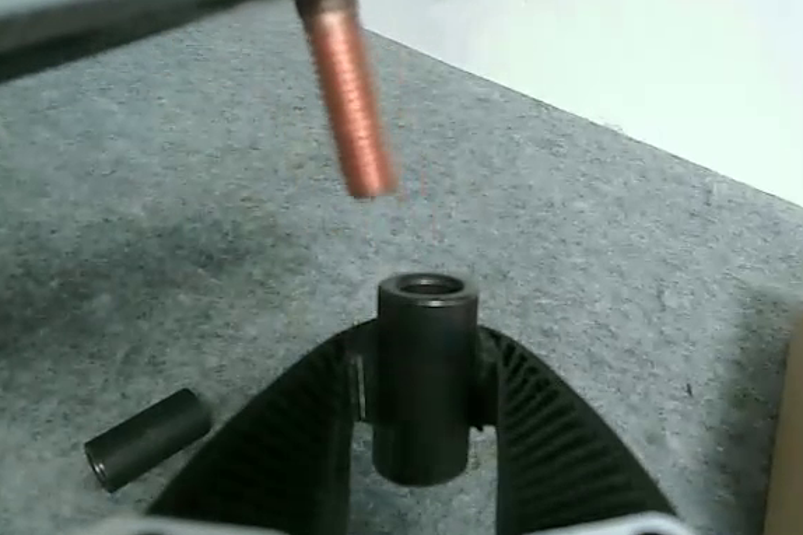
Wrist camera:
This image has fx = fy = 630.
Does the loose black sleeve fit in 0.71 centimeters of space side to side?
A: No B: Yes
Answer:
A
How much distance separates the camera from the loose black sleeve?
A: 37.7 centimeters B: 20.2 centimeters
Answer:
B
